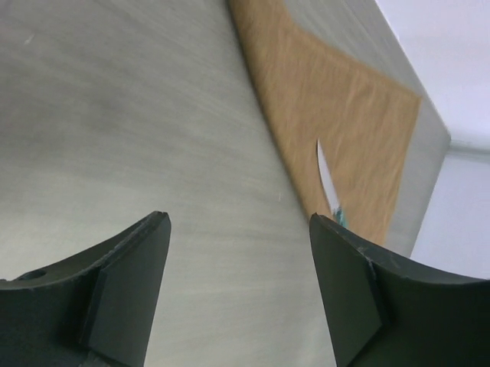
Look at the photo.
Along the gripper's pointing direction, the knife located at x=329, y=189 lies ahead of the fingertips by 16.1 cm.
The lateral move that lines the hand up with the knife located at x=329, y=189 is 11.3 cm to the right.
